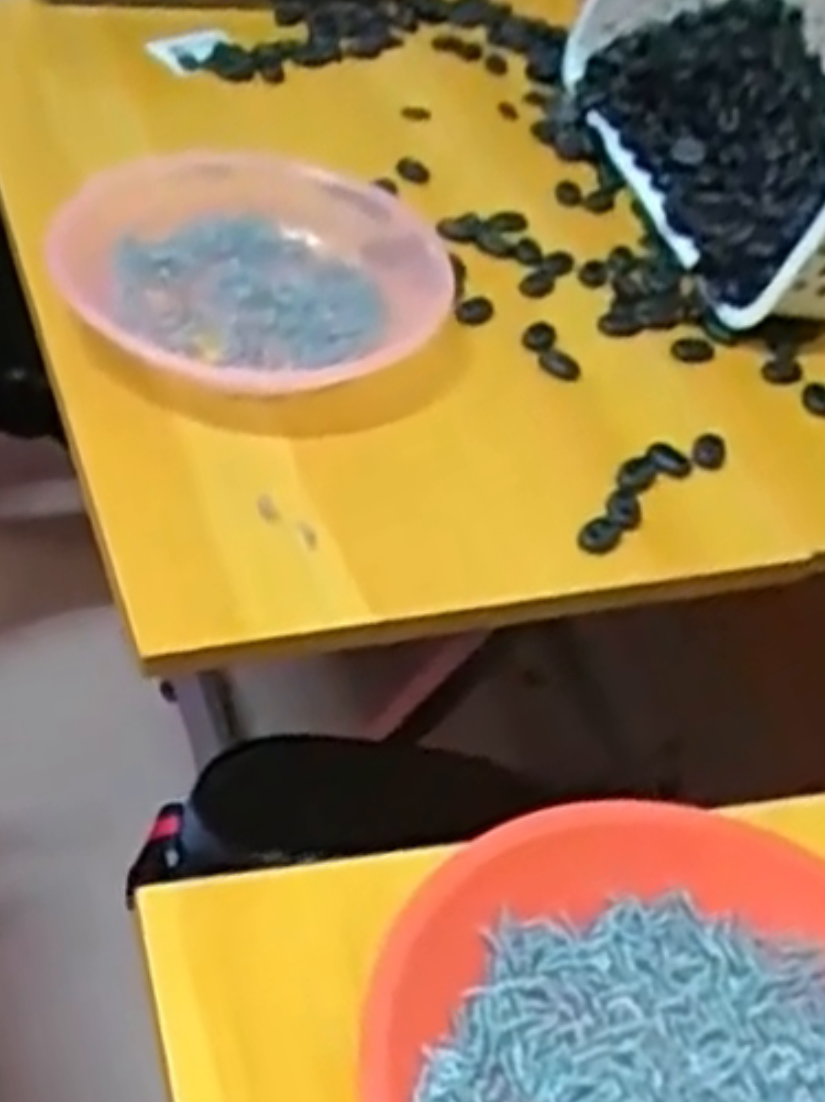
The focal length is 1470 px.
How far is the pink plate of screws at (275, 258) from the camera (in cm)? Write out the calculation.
Edges: (47, 268), (453, 268)
Real size ≈ 20.4 cm
Size in pixels = 453 − 47 = 406 px
Depth = focal length × real size / size in pixels = 1470 × 20.4 / 406 = 73.9 cm
